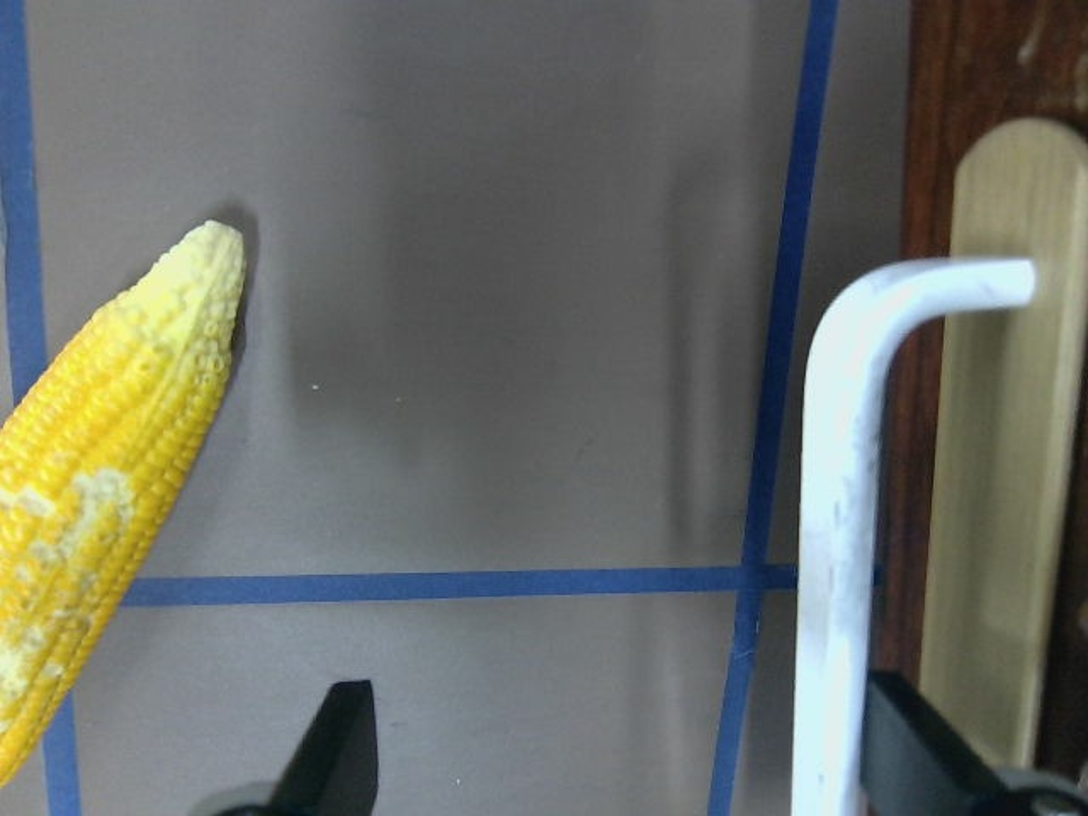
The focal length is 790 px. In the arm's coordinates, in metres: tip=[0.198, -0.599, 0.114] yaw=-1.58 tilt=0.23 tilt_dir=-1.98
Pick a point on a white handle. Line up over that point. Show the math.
White handle: pixel (845, 529)
Going straight down, the gripper lands at: (511, 505)
Offset right in the image: about 0.035 m
Offset up in the image: about 0.041 m (measured parallel to the ground, though from here the point appears below the landing spot)
Image right, in the arm's axes = (cos(yaw), sin(yaw)) = (cos(-1.58), sin(-1.58)) = (-0.009, -1.000)
Image up, in the arm's axes = (-sin(yaw), cos(yaw)) = (1.000, -0.009)
Move = offset right * image right + offset up * image up = 0.035 * (-0.009, -1.000) + 0.041 * (1.000, -0.009) = (0.041, -0.035) m
Target = tip + move = (0.198, -0.599) + (0.041, -0.035) = (0.239, -0.634) m
Length of the move = sqrt(0.041^2 + (-0.035)^2) = 0.054 m
Lined up to begin with (within 0.02 m)? 0.054 >= 0.02, so no
